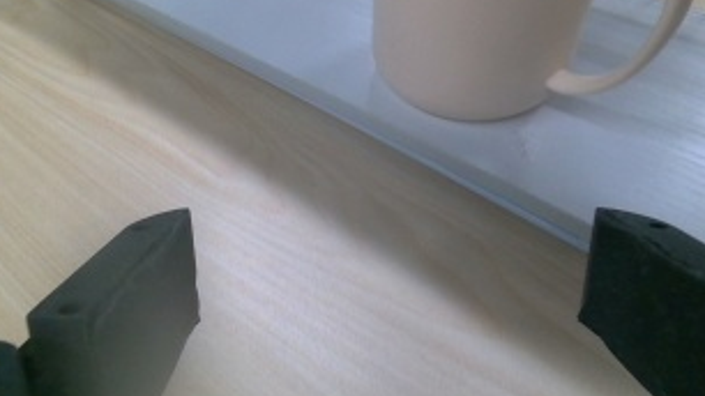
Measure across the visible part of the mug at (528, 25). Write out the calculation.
Physical size ≈ 10.3 cm
Endpoints: (374, 25), (678, 25)
Size in pixels = 678 - 374 = 304 px
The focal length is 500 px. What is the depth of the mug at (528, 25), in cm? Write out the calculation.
Depth = focal length · physical size / size in pixels = 500 · 10.3 / 304 = 16.9 cm
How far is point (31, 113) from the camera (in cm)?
25.0
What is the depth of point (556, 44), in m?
0.175
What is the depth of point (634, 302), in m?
0.086
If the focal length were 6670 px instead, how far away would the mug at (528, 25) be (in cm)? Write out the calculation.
Depth = focal length · physical size / size in pixels = 6670 · 10.3 / 304 = 226.0 cm
